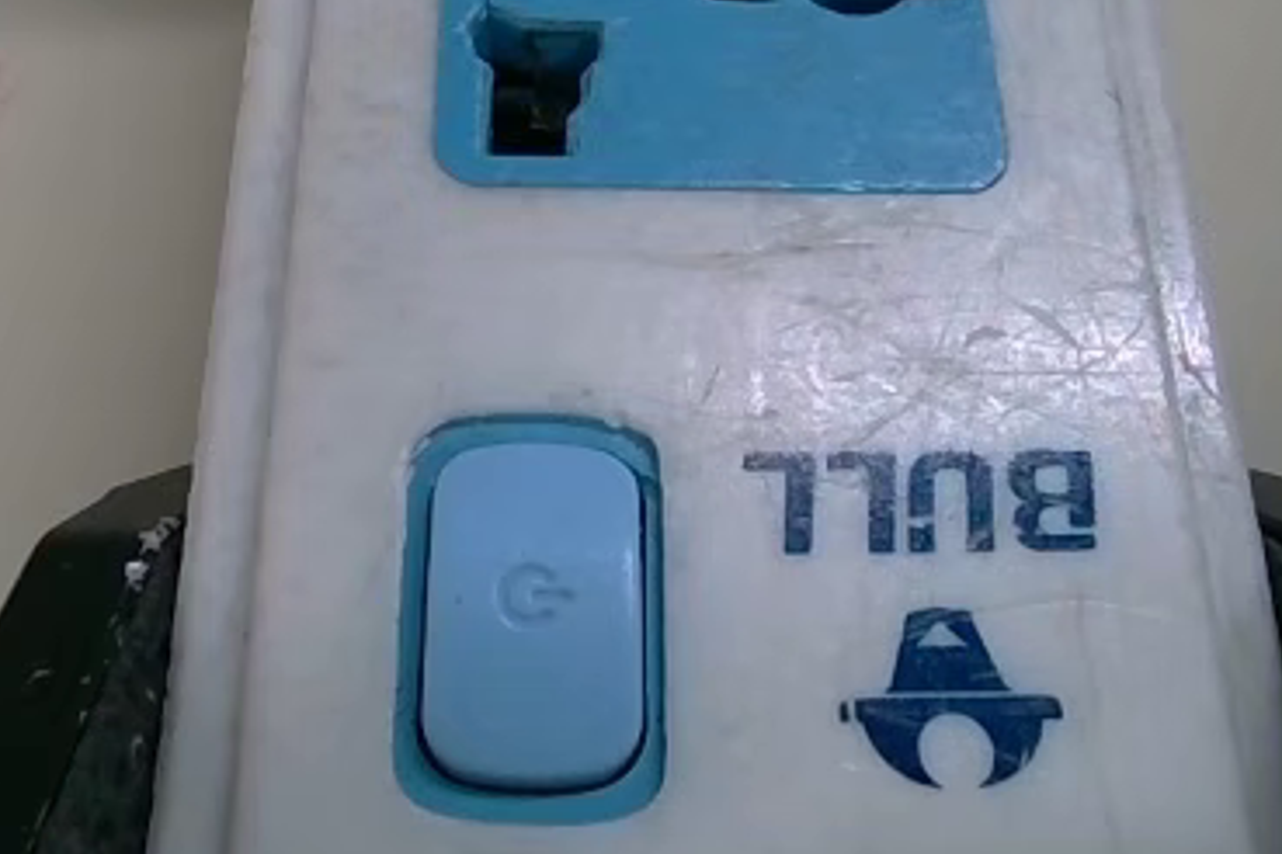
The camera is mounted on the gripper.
Is the switch narrow enough for fingers limited to a 2.2 centimeters opening? Answer: yes
What displacement of the switch at pixel 536,650, in camera-frame left/right, up/down and forward/back, would make it coincide with the stiff power strip at pixel 724,623? Answer: right: 1.0 centimeters, up: 0.1 centimeters, forward: 0.1 centimeters
